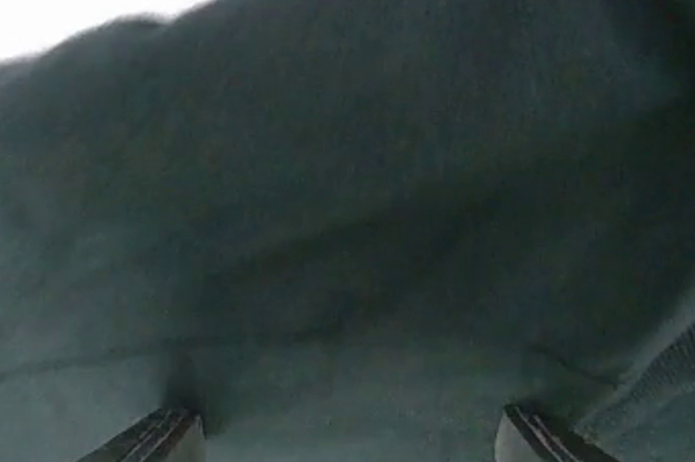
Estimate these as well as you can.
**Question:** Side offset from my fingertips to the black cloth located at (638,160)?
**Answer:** right 42 mm

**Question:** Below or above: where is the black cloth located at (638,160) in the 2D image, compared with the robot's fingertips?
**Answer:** above

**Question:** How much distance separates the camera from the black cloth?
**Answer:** approximately 110 mm

